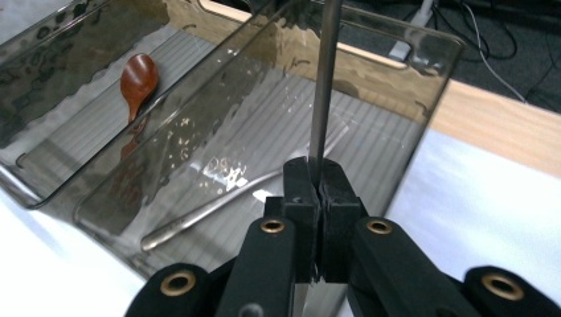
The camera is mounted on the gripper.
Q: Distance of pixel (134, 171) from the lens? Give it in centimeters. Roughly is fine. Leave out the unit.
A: 22
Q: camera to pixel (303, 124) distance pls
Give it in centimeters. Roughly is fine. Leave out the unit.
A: 28
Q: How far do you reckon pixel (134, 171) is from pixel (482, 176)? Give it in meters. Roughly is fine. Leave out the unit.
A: 0.28
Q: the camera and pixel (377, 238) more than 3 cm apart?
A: Yes.
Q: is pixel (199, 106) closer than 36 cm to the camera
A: Yes.
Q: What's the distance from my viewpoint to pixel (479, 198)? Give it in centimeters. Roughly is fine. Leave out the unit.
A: 23
